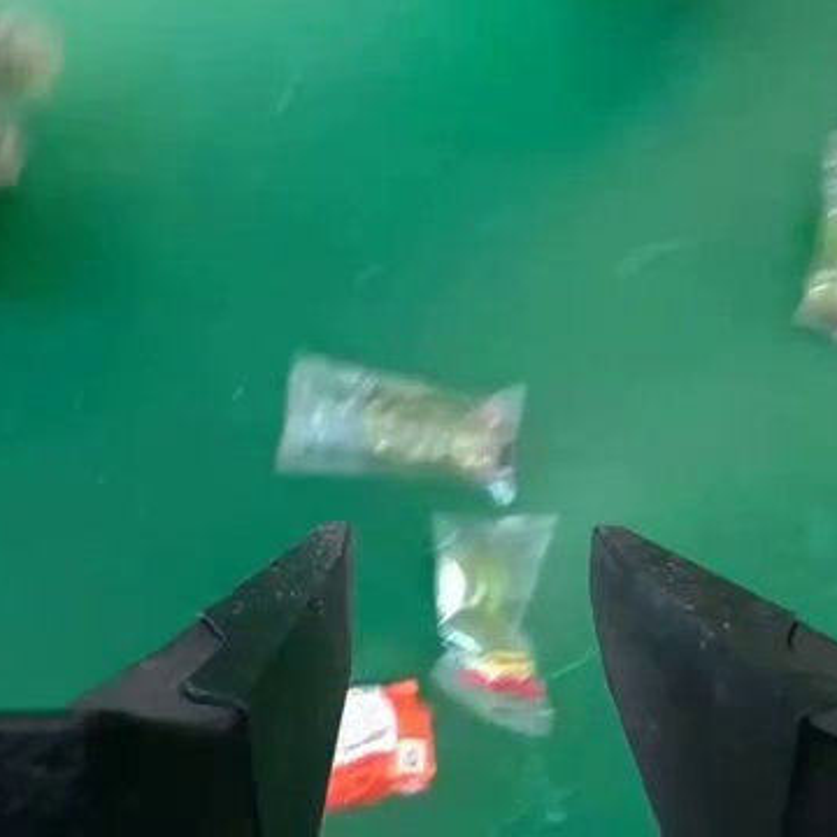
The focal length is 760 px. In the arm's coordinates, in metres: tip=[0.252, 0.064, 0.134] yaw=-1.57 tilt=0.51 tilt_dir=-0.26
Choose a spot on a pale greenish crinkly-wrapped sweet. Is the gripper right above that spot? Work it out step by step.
Pale greenish crinkly-wrapped sweet: pixel (377, 421)
Where the gripper would land: (377, 546)
Error right in the image ~ 0.000 m
Error up in the image ~ 0.040 m
Image right, in the arm's axes = (cos(yaw), sin(yaw)) = (cos(-1.57), sin(-1.57)) = (0.001, -1.000)
Image up, in the arm's axes = (-sin(yaw), cos(yaw)) = (1.000, 0.001)
Move = error right * image right + error up * image up = 0.000 * (0.001, -1.000) + 0.040 * (1.000, 0.001) = (0.040, 0.000) m
Target = tip + move = (0.252, 0.064) + (0.040, 0.000) = (0.292, 0.064) m
Distance to move = sqrt(0.040**2 + 0.000**2) = 0.040 m
Lined up (within 0.02 m)? 0.040 >= 0.02, so no
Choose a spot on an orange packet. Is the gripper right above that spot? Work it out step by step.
Orange packet: pixel (387, 735)
Where the gripper would land: (377, 546)
Error right in the image ~ 0.001 m
Error up in the image ~ -0.056 m
Image right, in the arm's axes = (cos(yaw), sin(yaw)) = (cos(-1.57), sin(-1.57)) = (0.001, -1.000)
Image up, in the arm's axes = (-sin(yaw), cos(yaw)) = (1.000, 0.001)
Move = error right * image right + error up * image up = 0.001 * (0.001, -1.000) + (-0.056) * (1.000, 0.001) = (-0.056, -0.001) m
Target = tip + move = (0.252, 0.064) + (-0.056, -0.001) = (0.196, 0.063) m
Distance to move = sqrt((-0.056)**2 + (-0.001)**2) = 0.056 m
Lined up (within 0.02 m)? 0.056 >= 0.02, so no
